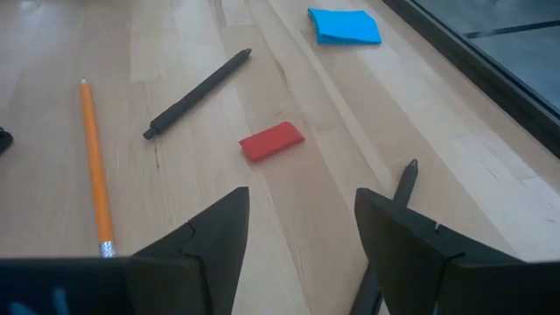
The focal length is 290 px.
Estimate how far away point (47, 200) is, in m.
0.186
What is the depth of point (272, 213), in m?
0.190
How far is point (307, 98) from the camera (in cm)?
26.3
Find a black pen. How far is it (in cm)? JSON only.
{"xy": [168, 117], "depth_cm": 22.9}
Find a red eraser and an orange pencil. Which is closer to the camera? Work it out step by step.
Red eraser: at (265, 143), depth ≈ 21.9 cm
Orange pencil: at (103, 222), depth ≈ 17.4 cm
Depths: 17.4 < 21.9
Closer to the camera: orange pencil
